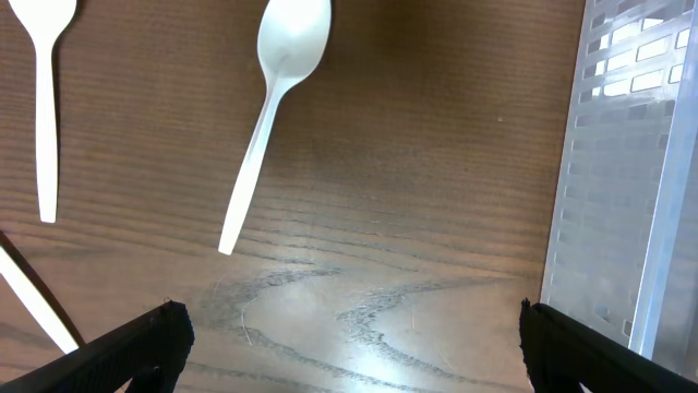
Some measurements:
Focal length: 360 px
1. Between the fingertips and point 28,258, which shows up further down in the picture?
the fingertips
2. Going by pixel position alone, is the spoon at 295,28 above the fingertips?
yes
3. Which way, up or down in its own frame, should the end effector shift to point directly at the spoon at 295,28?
up
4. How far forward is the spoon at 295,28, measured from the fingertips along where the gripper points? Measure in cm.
14.9 centimeters
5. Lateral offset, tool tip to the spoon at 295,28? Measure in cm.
3.1 centimeters to the left
